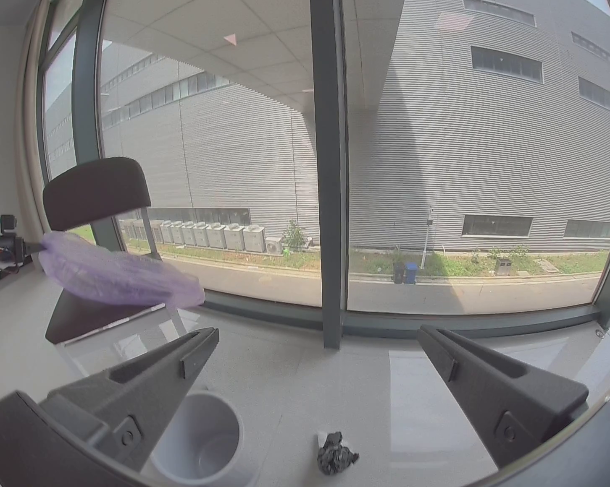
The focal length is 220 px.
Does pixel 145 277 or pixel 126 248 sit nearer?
pixel 145 277

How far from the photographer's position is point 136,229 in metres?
1.109

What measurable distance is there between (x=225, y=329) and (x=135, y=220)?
81.2cm

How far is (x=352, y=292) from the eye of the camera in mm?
868

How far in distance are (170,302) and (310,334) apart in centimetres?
57.9

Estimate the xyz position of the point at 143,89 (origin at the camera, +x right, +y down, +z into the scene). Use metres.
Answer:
(-0.795, -0.719, 0.755)

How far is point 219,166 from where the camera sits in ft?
2.648

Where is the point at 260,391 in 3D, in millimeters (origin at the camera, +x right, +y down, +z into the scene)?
(-155, 509, 672)

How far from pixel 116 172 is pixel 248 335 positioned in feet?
2.699

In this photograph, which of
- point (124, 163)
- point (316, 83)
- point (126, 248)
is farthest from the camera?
point (126, 248)

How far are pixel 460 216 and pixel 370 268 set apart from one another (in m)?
0.370

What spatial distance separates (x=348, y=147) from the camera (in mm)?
640

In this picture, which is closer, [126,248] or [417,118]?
[417,118]

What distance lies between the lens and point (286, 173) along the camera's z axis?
0.744m

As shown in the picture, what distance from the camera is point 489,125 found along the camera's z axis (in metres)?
0.475

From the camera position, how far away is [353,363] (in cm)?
74.5

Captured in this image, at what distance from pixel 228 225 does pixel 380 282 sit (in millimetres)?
669

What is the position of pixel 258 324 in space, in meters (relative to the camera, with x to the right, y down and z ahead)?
(-0.214, 0.374, 0.970)

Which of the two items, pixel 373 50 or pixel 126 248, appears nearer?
pixel 373 50

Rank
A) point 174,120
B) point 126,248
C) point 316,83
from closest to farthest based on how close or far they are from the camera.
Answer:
1. point 316,83
2. point 174,120
3. point 126,248

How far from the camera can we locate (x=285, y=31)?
20.24 inches

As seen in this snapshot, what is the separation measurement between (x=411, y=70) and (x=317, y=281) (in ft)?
2.717

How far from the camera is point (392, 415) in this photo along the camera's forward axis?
1.796 ft
